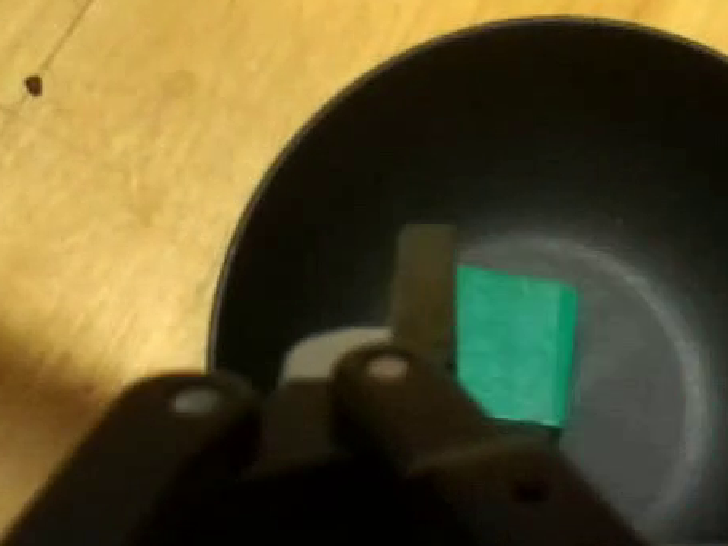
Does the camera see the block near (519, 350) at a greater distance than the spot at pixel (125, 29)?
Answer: no
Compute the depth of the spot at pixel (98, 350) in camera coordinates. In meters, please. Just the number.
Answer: 0.32
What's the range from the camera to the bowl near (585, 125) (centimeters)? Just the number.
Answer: 29
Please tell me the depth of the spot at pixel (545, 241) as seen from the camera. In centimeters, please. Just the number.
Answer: 32
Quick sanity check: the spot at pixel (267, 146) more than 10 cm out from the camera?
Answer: yes
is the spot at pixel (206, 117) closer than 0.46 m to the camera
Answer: yes
